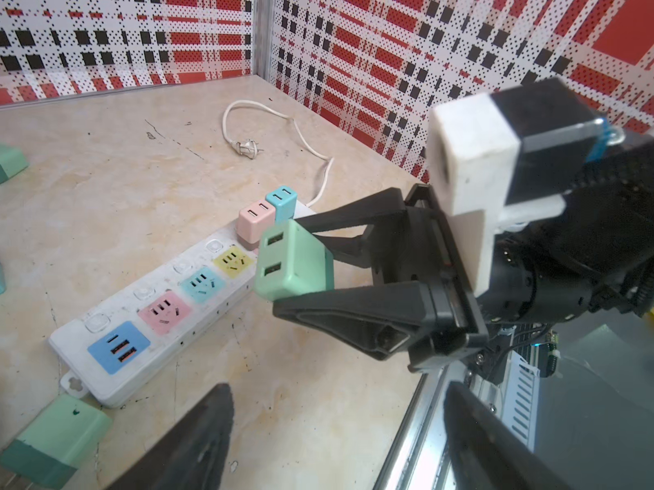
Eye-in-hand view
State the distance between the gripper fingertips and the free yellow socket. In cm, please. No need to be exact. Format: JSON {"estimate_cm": 26}
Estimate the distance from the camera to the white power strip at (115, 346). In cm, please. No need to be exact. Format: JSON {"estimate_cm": 24}
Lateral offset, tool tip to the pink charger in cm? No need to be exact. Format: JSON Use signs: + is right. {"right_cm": -9}
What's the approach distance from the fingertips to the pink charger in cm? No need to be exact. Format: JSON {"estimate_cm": 24}
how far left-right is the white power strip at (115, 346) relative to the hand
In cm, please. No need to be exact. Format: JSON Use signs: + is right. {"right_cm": -19}
